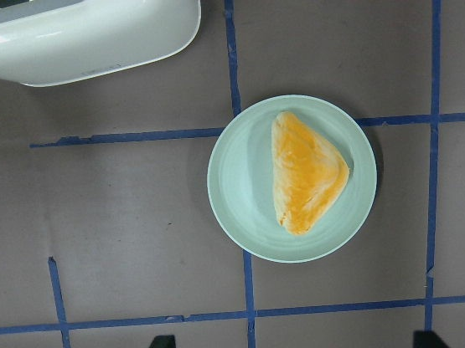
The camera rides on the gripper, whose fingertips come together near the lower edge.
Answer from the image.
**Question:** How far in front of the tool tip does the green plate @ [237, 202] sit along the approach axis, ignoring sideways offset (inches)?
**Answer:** The forward offset of the green plate @ [237, 202] from the gripper's fingertips along the gripper's pointing direction is 12.3 inches.

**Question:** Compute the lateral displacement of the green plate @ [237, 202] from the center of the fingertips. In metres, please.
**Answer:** To be in line with the green plate @ [237, 202], the fingertips should slide 0.046 metres left.

